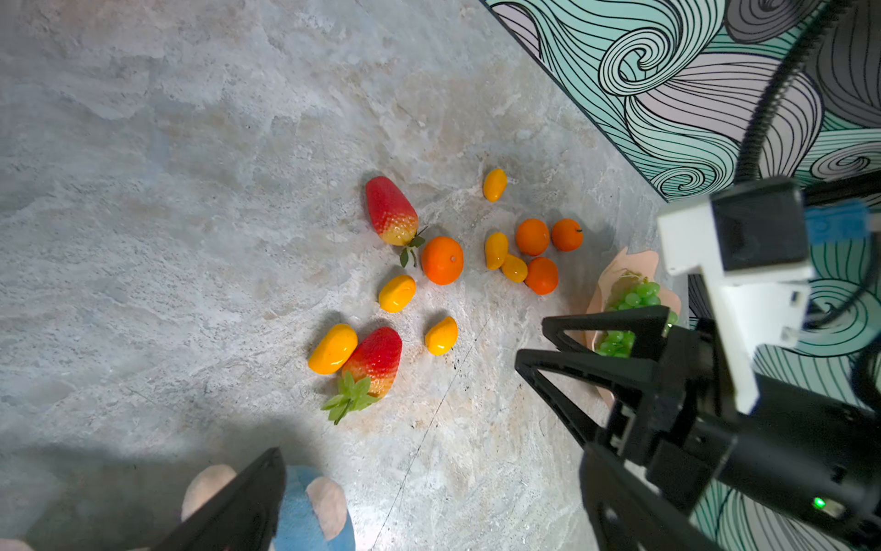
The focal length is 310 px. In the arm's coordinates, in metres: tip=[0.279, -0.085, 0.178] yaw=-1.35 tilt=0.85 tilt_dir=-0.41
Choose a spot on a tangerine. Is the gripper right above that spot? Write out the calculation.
Tangerine: pixel (442, 253)
Where the gripper would land: (308, 389)
Gap right in the image ≈ 0.102 m
Gap up in the image ≈ 0.107 m
Image right, in the arm's axes = (cos(yaw), sin(yaw)) = (cos(-1.35), sin(-1.35)) = (0.219, -0.976)
Image up, in the arm's axes = (-sin(yaw), cos(yaw)) = (0.976, 0.219)
Move = gap right * image right + gap up * image up = 0.102 * (0.219, -0.976) + 0.107 * (0.976, 0.219) = (0.127, -0.076) m
New position = tip + move = (0.279, -0.085) + (0.127, -0.076) = (0.406, -0.161) m
Length of the move = sqrt(0.127^2 + (-0.076)^2) = 0.148 m
Lined up (within 0.02 m)? 0.148 >= 0.02, so no
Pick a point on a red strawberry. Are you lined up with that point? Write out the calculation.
Red strawberry: pixel (393, 215)
Where the gripper would land: (308, 389)
Gap right in the image ≈ 0.051 m
Gap up in the image ≈ 0.130 m
Image right, in the arm's axes = (cos(yaw), sin(yaw)) = (cos(-1.35), sin(-1.35)) = (0.219, -0.976)
Image up, in the arm's axes = (-sin(yaw), cos(yaw)) = (0.976, 0.219)
Move = gap right * image right + gap up * image up = 0.051 * (0.219, -0.976) + 0.130 * (0.976, 0.219) = (0.138, -0.021) m
New position = tip + move = (0.279, -0.085) + (0.138, -0.021) = (0.417, -0.106) m
Length of the move = sqrt(0.138^2 + (-0.021)^2) = 0.140 m
Lined up (within 0.02 m)? 0.140 >= 0.02, so no
